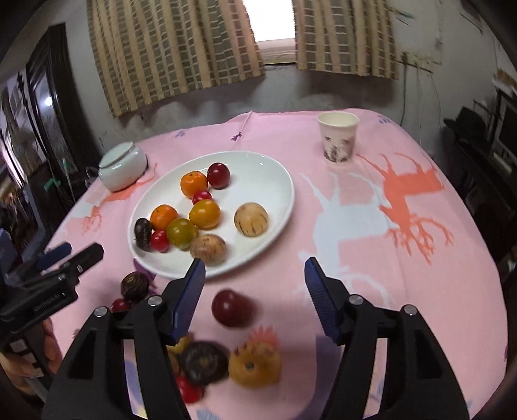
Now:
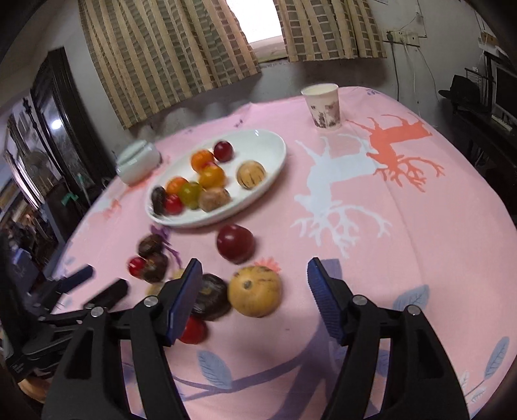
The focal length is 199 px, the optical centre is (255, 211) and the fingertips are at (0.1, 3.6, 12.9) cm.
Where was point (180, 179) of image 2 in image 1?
[168, 209]
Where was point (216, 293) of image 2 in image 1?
[214, 366]
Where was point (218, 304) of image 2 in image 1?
[216, 375]
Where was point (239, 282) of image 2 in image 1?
[240, 362]
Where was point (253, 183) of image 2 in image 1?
[254, 232]
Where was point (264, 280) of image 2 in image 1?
[266, 364]
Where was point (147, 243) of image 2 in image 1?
[131, 285]
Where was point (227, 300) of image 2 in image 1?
[224, 370]
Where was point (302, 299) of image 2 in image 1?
[301, 370]
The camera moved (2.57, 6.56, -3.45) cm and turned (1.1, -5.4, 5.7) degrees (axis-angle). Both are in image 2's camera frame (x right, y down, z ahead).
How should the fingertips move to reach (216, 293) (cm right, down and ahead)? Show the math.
In image 1: (214, 366)
Lens distortion: too large to triangulate
Depth by eye ≈ 16.8 cm
Right of the camera ≈ -3.6 cm
Down from the camera ≈ 7.5 cm
From the fingertips = (right, down, depth) - fingertips = (-3.6, 7.5, 16.8) - (0.1, 3.6, 12.9) = (-3.7, 3.9, 3.9) cm
Between the fingers? no
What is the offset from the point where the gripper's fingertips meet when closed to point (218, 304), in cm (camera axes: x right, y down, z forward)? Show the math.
In image 1: (216, 375)
Lens distortion: too large to triangulate
Depth by eye ≈ 16.1 cm
Right of the camera ≈ -3.3 cm
Down from the camera ≈ 8.3 cm
From the fingertips = (right, down, depth) - fingertips = (-3.3, 8.3, 16.1) - (0.1, 3.6, 12.9) = (-3.4, 4.7, 3.2) cm
Between the fingers? no
